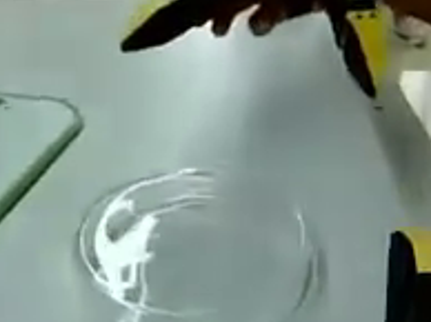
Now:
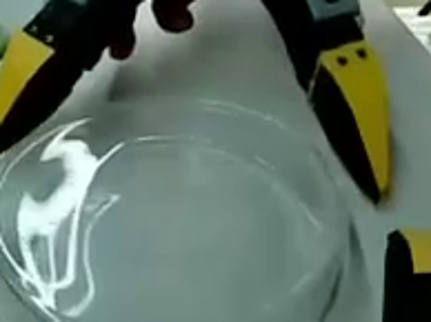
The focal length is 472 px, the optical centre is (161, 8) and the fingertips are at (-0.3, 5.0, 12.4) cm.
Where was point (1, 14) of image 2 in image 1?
[74, 97]
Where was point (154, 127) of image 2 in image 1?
[201, 189]
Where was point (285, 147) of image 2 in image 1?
[286, 203]
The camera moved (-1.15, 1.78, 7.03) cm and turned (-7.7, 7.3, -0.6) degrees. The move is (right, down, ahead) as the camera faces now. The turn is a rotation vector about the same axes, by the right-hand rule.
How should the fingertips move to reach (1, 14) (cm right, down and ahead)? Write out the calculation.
Same point in image 1: (74, 97)
Lens distortion: too large to triangulate
Estimated depth ~ 31.5 cm
Right of the camera ~ -11.1 cm
Down from the camera ~ 0.4 cm
Offset = (right, down, depth) - fingertips = (-11.1, 0.4, 31.5) - (-0.3, 5.0, 12.4) = (-10.8, -4.6, 19.1) cm
Between the fingers? no
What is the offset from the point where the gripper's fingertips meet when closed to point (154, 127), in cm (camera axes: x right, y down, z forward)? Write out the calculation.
Same point in image 1: (201, 189)
Lens distortion: too large to triangulate
Estimated depth ~ 18.9 cm
Right of the camera = (x - centre x) * depth / focal length = (154 - 161) * 18.9 / 472 = -0.3 cm
Down from the camera = (y - centre y) * depth / focal length = (127 - 8) * 18.9 / 472 = 4.8 cm
Offset = (right, down, depth) - fingertips = (-0.3, 4.8, 18.9) - (-0.3, 5.0, 12.4) = (0.0, -0.2, 6.5) cm
Between the fingers? no
